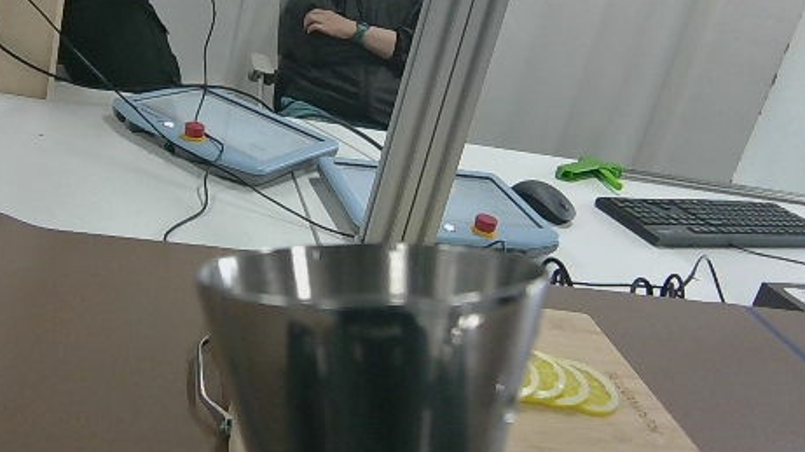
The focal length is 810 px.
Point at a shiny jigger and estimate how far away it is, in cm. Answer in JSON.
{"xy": [372, 360], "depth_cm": 17.9}
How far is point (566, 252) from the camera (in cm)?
112.9
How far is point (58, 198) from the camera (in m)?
0.957
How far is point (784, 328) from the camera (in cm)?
80.8
